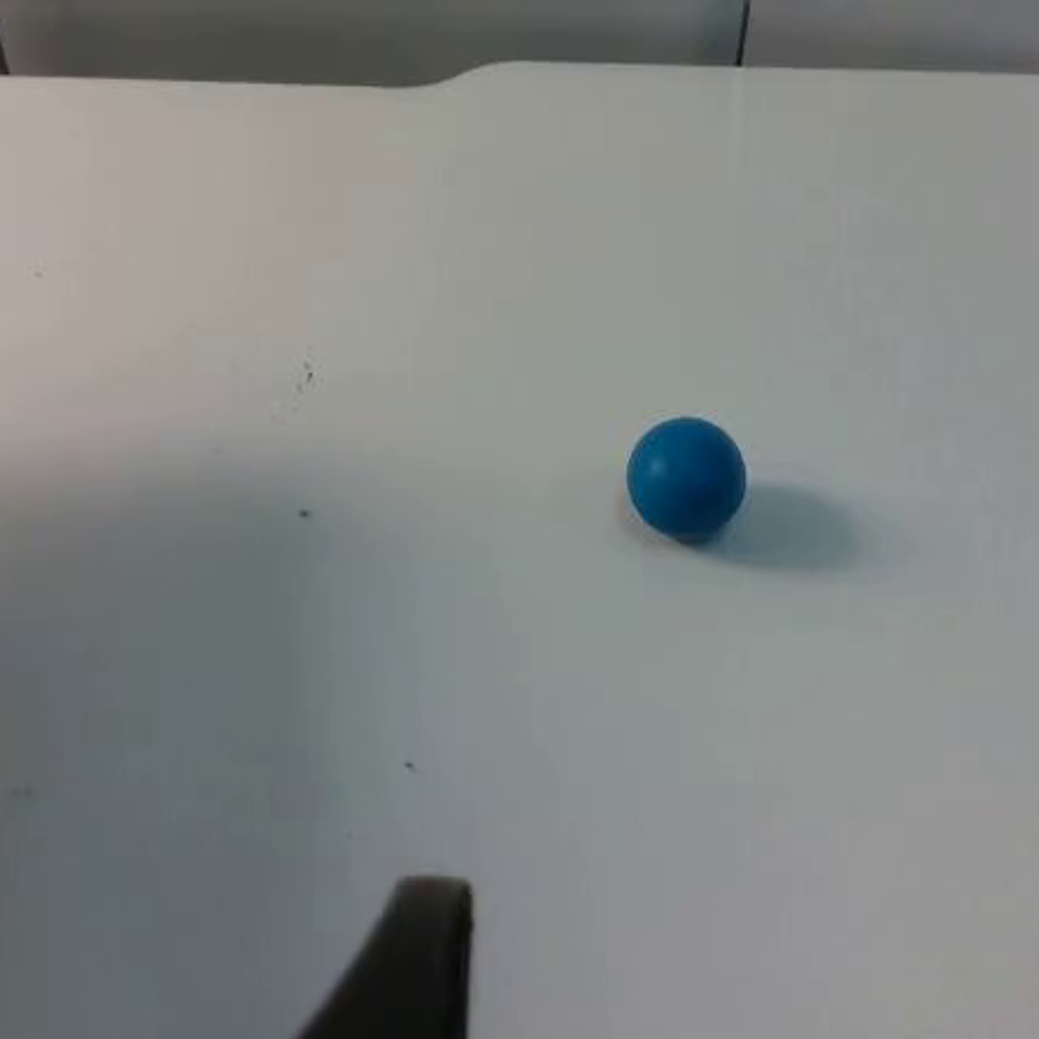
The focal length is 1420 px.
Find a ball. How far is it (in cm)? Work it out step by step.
Location: (688, 476)
Opposite edges: (636, 445), (735, 511)
Apparent span = √((735 - 636)² + (511 - 445)²) = 119 px
Actual span ≈ 4.1 cm
Depth = focal length · actual span / apparent span = 1420 · 4.1 / 119 = 48.9 cm
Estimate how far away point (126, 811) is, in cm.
43.4
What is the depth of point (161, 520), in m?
0.508
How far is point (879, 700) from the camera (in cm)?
46.2
